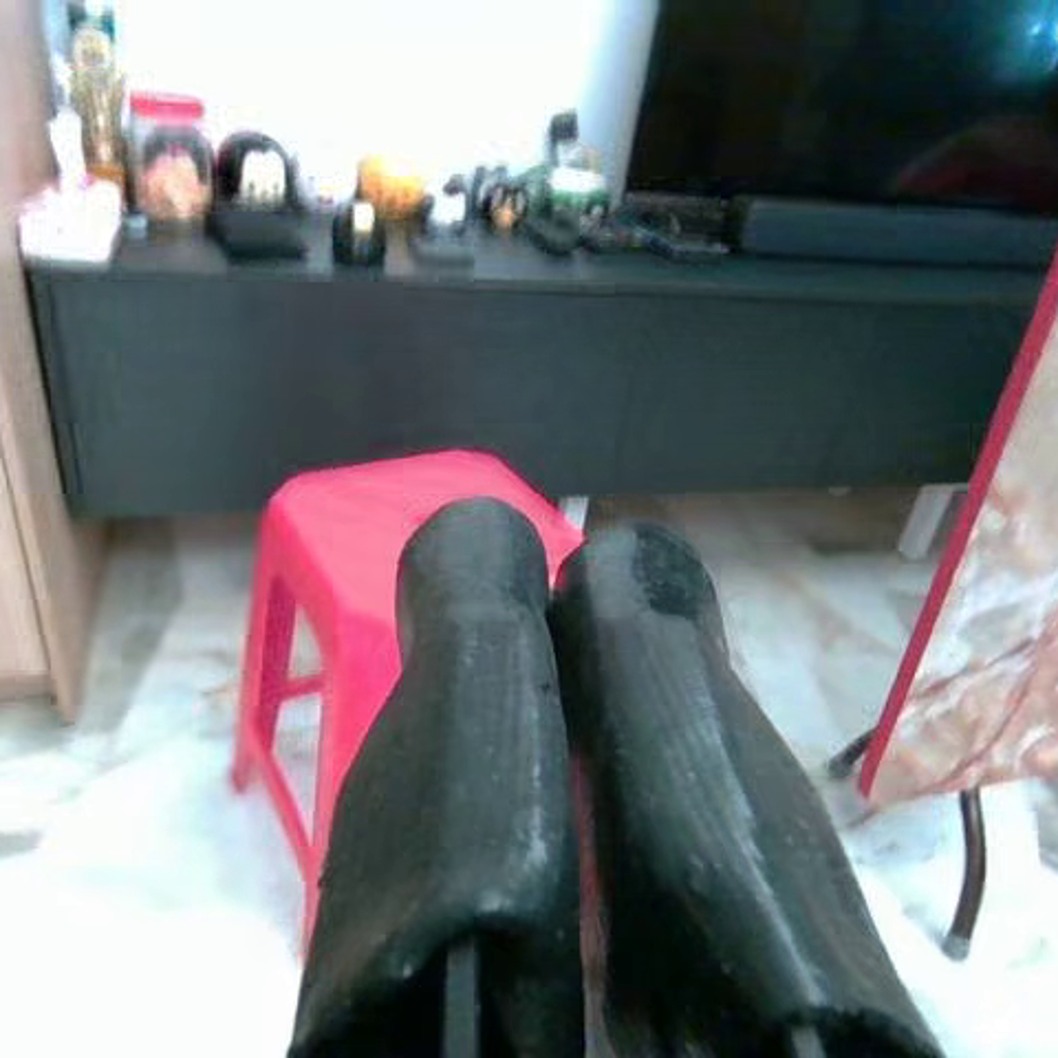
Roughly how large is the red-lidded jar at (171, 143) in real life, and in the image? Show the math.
True size ≈ 15.7 cm
Edges: (171, 95), (171, 221)
Size in the image = 221 - 95 = 126 px
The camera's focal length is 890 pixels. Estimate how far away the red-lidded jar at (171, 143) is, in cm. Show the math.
Depth = focal length · true size / size in the image = 890 · 15.7 / 126 = 110.9 cm
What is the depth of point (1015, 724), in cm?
88.6
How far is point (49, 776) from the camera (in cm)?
105.8
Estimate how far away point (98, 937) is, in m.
0.905
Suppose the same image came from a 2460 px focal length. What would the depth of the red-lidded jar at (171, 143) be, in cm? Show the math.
Depth = focal length · true size / size in the image = 2460 · 15.7 / 126 = 306.5 cm
